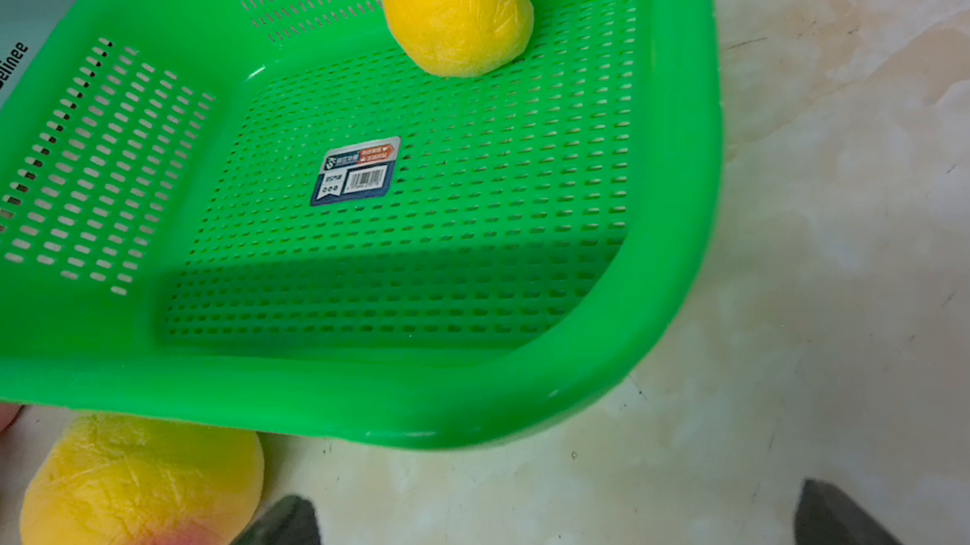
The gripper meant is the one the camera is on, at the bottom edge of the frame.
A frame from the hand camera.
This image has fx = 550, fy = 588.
Prompt: The basket at column 296, row 407 within 2 inches of the fingers' ends? True or false?
Response: false

